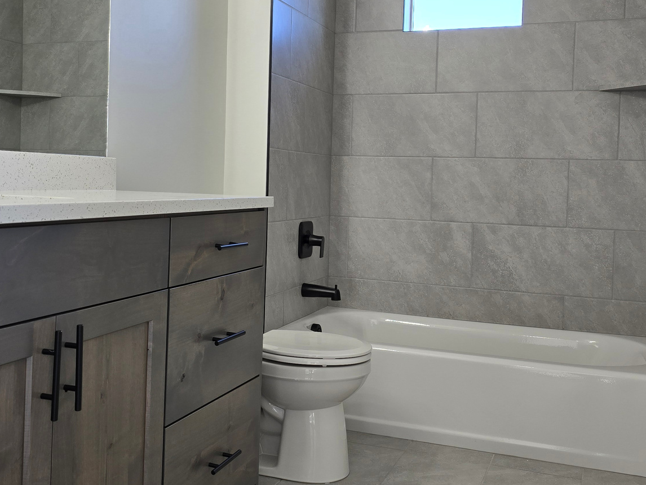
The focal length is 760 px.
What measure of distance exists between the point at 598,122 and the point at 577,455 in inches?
58.7

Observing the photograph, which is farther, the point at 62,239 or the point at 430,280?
the point at 430,280

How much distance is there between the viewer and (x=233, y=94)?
125 inches

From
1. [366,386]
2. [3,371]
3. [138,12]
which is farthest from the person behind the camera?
[366,386]

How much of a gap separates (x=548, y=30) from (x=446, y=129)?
651 millimetres

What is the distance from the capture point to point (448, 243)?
3.73m

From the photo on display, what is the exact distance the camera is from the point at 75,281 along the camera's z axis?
1.40 metres

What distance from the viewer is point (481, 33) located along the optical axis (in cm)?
360

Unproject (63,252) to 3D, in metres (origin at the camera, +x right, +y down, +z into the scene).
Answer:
(-0.47, 0.02, 1.37)

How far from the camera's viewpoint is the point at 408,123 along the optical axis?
12.3ft

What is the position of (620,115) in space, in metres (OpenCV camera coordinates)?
(1.34, -0.58, 3.43)

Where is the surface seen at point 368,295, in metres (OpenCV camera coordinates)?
(0.23, 0.26, 3.89)

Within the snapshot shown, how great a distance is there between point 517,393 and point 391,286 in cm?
104

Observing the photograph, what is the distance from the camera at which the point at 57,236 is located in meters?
1.35

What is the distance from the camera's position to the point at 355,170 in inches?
152

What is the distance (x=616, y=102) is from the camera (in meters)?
3.43

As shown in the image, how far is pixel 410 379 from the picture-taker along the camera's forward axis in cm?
311

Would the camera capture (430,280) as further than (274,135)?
Yes

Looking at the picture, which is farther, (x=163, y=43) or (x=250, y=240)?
(x=163, y=43)

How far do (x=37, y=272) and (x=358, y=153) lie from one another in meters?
2.69

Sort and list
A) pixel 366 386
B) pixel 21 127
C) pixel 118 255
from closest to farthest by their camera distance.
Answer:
pixel 118 255 < pixel 21 127 < pixel 366 386

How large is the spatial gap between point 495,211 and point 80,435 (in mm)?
2598

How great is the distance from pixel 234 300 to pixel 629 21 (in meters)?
2.38
